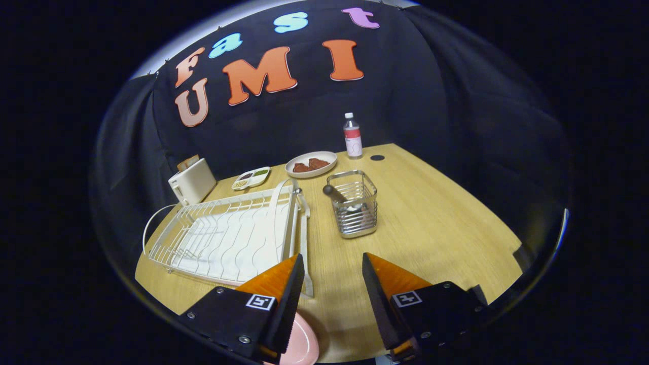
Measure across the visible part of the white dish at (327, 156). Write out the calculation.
Real size: about 19.7 cm
Edges: (286, 171), (336, 158)
Apparent size = sqrt((336 - 286)^2 + (171 - 158)^2) = 52 px
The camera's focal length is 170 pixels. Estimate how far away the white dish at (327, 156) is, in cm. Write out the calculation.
Distance from the camera = focal length * real size / apparent size = 170 * 19.7 / 52 = 64.4 cm
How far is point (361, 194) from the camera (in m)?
0.337
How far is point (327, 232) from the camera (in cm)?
29.8
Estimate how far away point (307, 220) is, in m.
0.342
